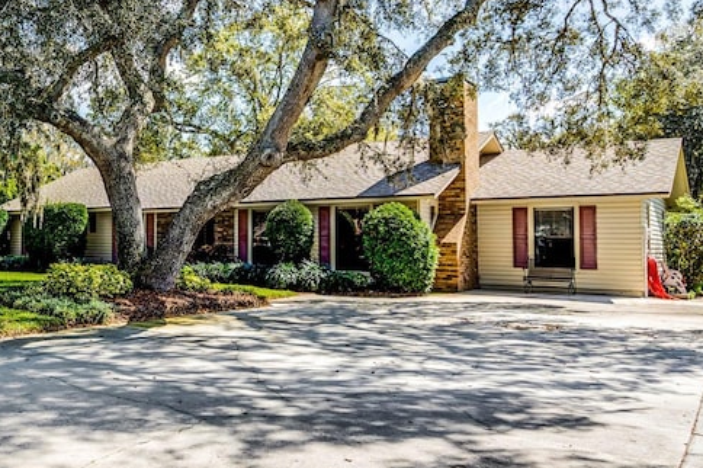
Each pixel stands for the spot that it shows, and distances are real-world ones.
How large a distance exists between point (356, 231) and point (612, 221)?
6.51 m

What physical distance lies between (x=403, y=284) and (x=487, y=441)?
10259mm

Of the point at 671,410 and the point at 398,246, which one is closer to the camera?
the point at 671,410

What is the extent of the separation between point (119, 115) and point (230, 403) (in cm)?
902

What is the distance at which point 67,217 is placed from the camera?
19.9 m

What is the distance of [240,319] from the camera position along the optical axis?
1011 centimetres

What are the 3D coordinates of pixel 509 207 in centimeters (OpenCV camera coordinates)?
(427, -74, 1619)

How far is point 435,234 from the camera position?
51.2 feet

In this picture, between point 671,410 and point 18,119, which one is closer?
point 671,410

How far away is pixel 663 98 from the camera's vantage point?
41.7 feet

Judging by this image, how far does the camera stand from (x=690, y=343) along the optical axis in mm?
8376

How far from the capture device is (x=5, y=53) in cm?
836

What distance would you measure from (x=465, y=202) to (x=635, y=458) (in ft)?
40.1

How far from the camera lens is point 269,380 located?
5.86 metres

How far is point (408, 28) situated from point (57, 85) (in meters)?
7.25

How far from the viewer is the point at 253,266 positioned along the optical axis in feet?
54.7

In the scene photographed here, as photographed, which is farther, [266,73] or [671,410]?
[266,73]

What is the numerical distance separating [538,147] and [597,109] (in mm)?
1524

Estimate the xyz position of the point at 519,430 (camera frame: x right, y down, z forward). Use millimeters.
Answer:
(1224, 1438, 4452)

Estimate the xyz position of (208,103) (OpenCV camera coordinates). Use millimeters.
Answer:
(-4606, -4182, 18538)

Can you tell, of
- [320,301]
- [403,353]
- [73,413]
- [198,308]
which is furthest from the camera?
[320,301]

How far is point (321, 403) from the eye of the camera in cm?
505

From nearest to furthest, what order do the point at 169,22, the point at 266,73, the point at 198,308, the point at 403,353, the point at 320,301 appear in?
the point at 403,353, the point at 169,22, the point at 198,308, the point at 320,301, the point at 266,73
